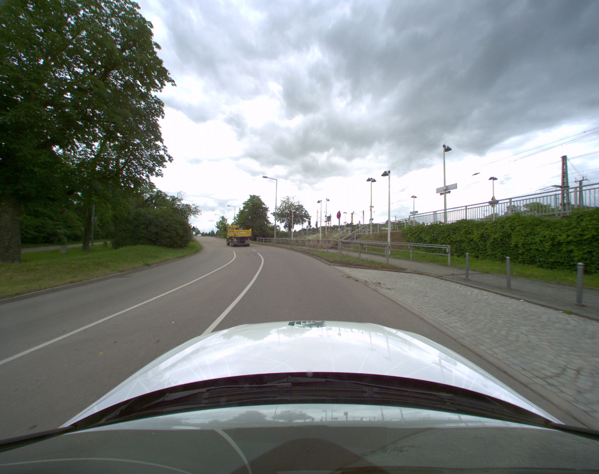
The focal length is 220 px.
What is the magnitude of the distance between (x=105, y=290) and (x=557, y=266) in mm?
17896

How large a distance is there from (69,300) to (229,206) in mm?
64302

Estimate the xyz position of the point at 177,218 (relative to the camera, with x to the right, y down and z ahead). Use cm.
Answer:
(-1311, -178, 2329)

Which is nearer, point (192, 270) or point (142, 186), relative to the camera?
point (192, 270)

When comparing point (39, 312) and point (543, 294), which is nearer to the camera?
point (39, 312)

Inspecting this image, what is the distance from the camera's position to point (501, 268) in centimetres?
1000

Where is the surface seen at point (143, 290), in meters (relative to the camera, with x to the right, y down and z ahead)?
(-5.08, 1.71, 7.12)

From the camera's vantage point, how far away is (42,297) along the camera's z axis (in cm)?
666

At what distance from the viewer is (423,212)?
17339mm

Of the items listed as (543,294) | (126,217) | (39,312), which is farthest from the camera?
(126,217)

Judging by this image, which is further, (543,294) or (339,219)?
(339,219)

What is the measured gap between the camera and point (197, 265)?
44.4 ft

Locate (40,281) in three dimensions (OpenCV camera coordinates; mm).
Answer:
(-9398, 1612, 7993)

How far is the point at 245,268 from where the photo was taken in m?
11.4

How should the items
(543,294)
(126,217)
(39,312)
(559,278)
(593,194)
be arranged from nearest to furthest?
(39,312) → (543,294) → (559,278) → (593,194) → (126,217)

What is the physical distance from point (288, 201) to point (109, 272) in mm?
35695

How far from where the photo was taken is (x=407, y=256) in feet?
47.6

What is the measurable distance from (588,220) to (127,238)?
89.9ft

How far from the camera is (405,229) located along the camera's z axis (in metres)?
18.4

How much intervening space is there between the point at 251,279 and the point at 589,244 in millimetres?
13565

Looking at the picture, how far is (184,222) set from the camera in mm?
22629

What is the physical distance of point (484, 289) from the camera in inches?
248

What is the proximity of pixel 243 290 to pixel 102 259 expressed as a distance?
32.5ft
